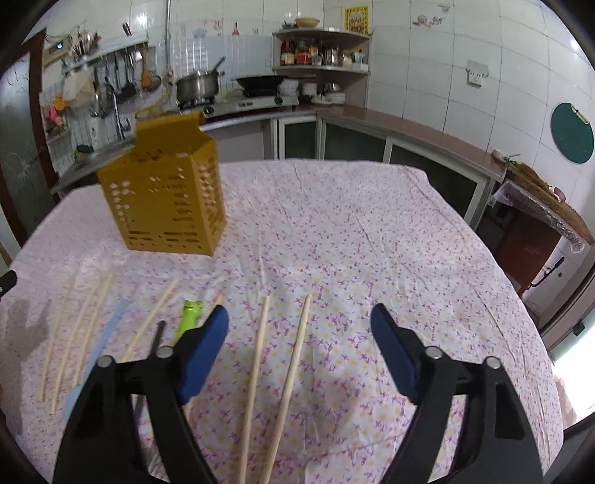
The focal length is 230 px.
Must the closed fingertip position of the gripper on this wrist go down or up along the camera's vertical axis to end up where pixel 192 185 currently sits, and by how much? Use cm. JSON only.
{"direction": "up", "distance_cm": 10.0}

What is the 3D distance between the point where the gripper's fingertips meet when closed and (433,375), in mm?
85

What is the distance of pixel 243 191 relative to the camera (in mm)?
400

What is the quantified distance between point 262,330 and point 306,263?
0.323 ft

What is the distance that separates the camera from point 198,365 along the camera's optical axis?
0.070 m

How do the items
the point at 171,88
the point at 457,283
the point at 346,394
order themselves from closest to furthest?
the point at 346,394 → the point at 457,283 → the point at 171,88

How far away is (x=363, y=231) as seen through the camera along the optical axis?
1.046 ft

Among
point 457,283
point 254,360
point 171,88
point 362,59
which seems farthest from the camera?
point 362,59

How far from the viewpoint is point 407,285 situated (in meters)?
0.242

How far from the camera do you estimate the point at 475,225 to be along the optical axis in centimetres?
76.5

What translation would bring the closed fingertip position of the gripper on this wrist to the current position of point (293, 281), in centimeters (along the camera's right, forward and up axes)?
(-0.6, 12.0, -0.3)

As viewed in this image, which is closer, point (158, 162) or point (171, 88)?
point (158, 162)

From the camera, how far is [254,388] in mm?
160

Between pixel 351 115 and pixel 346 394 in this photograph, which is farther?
pixel 351 115

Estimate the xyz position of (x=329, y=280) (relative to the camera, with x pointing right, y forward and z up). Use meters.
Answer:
(0.034, 0.249, -0.040)

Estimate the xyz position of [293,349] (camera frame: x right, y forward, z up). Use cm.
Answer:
(-0.4, 19.2, -9.4)

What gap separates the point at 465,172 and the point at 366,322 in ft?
2.904

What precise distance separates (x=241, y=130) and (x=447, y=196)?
3.591 feet

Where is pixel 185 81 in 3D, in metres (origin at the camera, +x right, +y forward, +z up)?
(-0.597, 0.868, 0.860)

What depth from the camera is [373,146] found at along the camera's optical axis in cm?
109.8

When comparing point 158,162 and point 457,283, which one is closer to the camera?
point 158,162

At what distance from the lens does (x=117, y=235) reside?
0.975 feet

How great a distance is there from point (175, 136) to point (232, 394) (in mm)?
306

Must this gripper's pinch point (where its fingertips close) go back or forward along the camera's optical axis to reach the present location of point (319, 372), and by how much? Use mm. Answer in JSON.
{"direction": "forward", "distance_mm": 44}

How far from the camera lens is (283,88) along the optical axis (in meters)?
1.356

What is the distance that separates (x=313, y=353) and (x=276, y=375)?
0.038 metres

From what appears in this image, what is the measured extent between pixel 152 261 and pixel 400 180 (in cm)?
49.9
